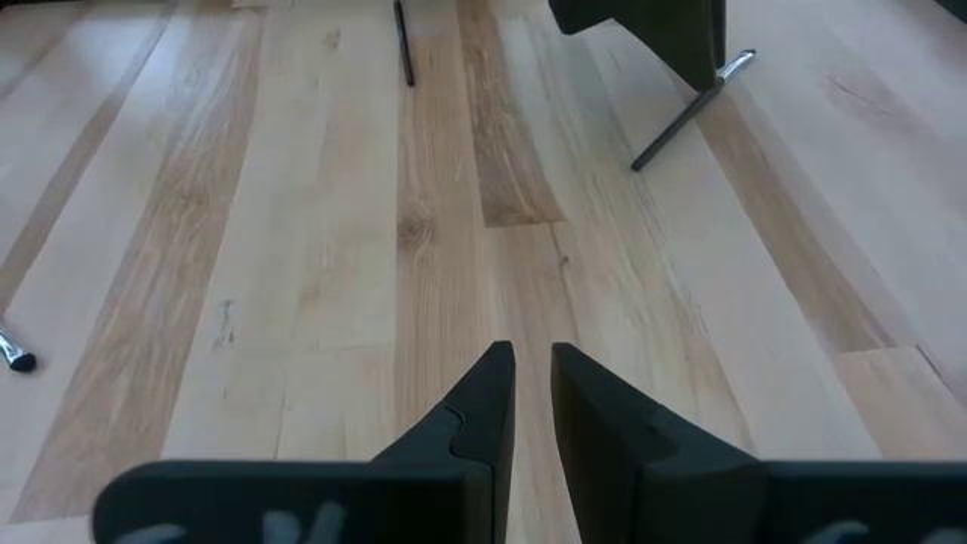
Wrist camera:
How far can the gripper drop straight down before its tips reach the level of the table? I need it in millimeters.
83 mm.
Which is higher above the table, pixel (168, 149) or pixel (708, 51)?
Pixel (708, 51).
